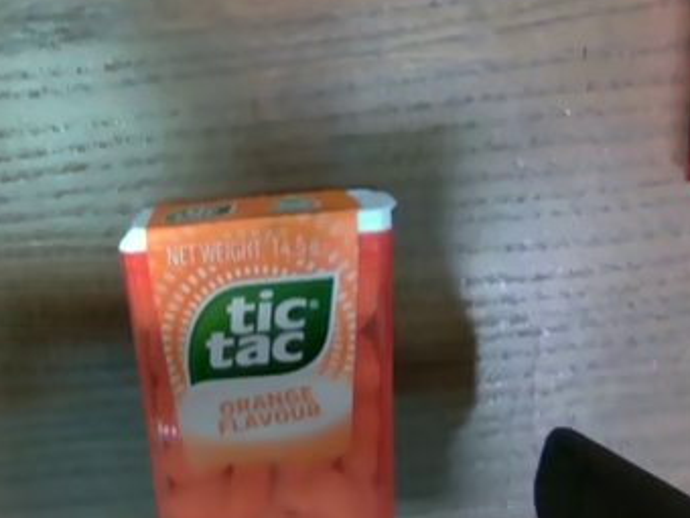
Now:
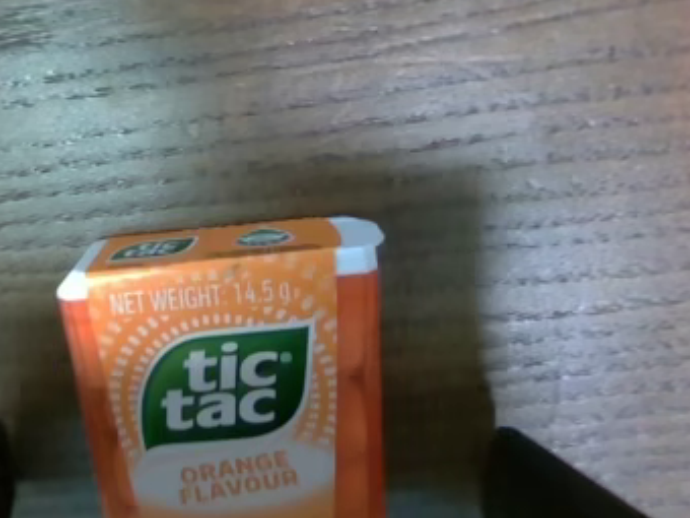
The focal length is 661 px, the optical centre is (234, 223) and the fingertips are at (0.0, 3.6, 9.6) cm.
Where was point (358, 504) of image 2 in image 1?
[370, 436]
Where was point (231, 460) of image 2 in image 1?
[264, 395]
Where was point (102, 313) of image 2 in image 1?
[159, 264]
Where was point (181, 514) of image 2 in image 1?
[220, 443]
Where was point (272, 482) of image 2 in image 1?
[299, 414]
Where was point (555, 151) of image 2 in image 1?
[537, 136]
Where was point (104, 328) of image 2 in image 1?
[160, 277]
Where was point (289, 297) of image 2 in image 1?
[318, 251]
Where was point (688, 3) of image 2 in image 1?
[648, 12]
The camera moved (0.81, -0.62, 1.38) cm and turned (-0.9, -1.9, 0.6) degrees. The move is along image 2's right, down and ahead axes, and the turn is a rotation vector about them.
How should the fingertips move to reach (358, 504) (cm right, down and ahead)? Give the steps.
Same point in image 1: (370, 436)
Lens distortion: small
Corrected for the turn = (370, 436) rotated by (0.9, 1.9, -0.6) degrees = (394, 425)
Disparity in y = 425 - 504 = -79 px
Pixels from centre = 425 - 223 = 202 px
Depth = (focal length · move down - pixels from centre · move ahead) / disparity = (661 · (-0.62) - 202 · 1.38) / (-79) = (-409.82 - 278.76) / (-79) = -688.58 / (-79) = 8.7 cm
Right of the camera = (x - centre x) · depth / focal length = (358 - 234) · 8.7 / 661 = 1.6 cm
Down from the camera = (y - centre y) · depth / focal length = (504 - 223) · 8.7 / 661 = 3.7 cm
From the fingertips = (right, down, depth) - fingertips = (1.6, 3.7, 8.7) - (0.0, 3.6, 9.6) = (1.6, 0.1, -0.9) cm
Would the fingertips close on that exact spot? yes
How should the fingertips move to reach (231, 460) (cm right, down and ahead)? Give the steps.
Same point in image 1: (264, 395)
Lens distortion: small
Corrected for the turn = (264, 395) rotated by (0.9, 1.9, -0.6) degrees = (288, 384)
Disparity in y = 384 - 460 = -76 px
Pixels from centre = 384 - 223 = 161 px
Depth = (focal length · move down - pixels from centre · move ahead) / disparity = (661 · (-0.62) - 161 · 1.38) / (-76) = (-409.82 - 222.18) / (-76) = -632 / (-76) = 8.3 cm
Right of the camera = (x - centre x) · depth / focal length = (231 - 234) · 8.3 / 661 = 0.0 cm
Down from the camera = (y - centre y) · depth / focal length = (460 - 223) · 8.3 / 661 = 3.0 cm
From the fingertips = (right, down, depth) - fingertips = (0.0, 3.0, 8.3) - (0.0, 3.6, 9.6) = (0.0, -0.6, -1.3) cm
Would the fingertips close on that exact spot? maybe
